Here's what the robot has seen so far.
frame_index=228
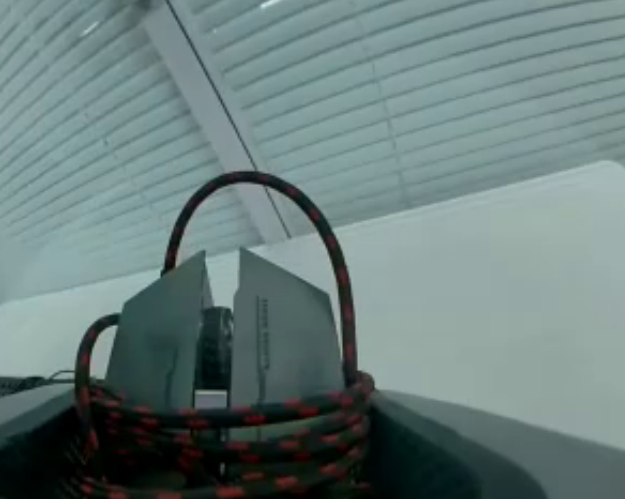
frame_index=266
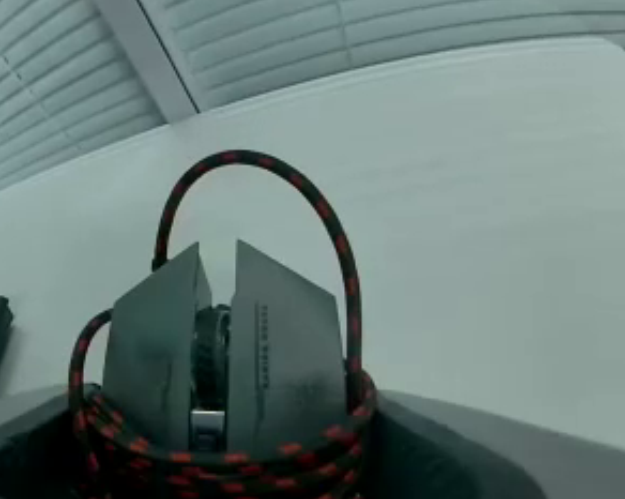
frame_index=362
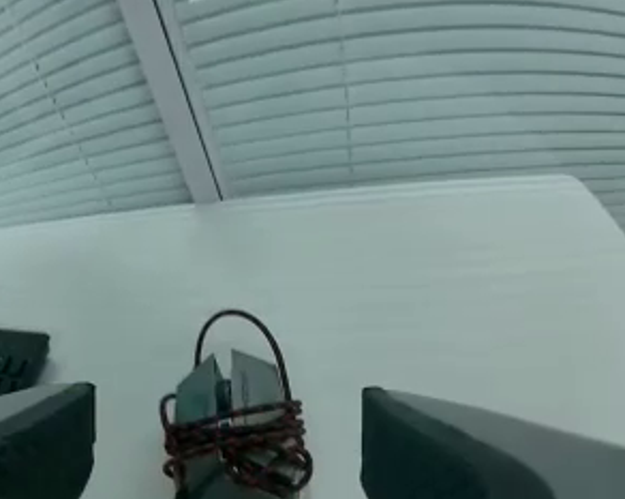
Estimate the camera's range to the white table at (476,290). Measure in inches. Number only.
11.0
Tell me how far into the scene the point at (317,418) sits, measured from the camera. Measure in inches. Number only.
8.4
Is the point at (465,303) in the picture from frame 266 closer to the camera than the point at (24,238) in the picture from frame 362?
Yep.
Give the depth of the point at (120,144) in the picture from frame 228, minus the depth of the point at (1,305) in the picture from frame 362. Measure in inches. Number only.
4.1
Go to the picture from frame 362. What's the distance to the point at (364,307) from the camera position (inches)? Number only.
10.8
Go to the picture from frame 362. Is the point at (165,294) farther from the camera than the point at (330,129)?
Nope.
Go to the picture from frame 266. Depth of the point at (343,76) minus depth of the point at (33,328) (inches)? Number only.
4.9
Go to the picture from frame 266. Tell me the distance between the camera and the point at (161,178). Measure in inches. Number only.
9.9
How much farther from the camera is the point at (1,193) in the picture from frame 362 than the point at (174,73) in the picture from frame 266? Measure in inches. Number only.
4.4
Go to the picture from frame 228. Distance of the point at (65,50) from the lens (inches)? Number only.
11.2
